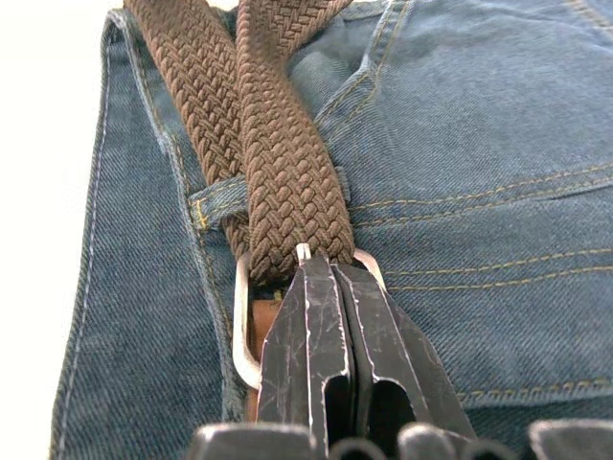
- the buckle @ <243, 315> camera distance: 9 centimetres
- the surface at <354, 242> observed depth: 12 centimetres
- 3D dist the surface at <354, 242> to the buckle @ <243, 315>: 4 centimetres
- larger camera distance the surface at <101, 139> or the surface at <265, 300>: the surface at <101, 139>
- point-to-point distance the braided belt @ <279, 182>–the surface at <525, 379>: 8 centimetres
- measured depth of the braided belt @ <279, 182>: 11 centimetres
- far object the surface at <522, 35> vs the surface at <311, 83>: the surface at <522, 35>
